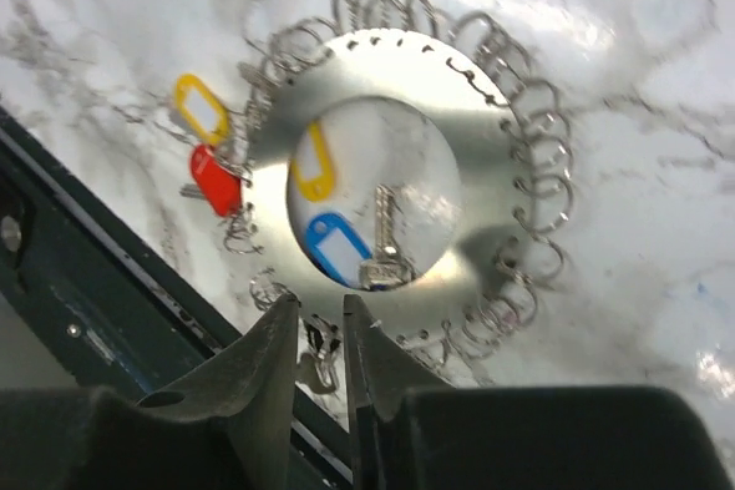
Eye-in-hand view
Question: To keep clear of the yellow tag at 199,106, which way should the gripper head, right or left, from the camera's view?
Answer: right

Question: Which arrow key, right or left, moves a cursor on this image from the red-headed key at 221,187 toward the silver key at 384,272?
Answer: right

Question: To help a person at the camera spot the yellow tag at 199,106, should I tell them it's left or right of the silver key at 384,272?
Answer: left

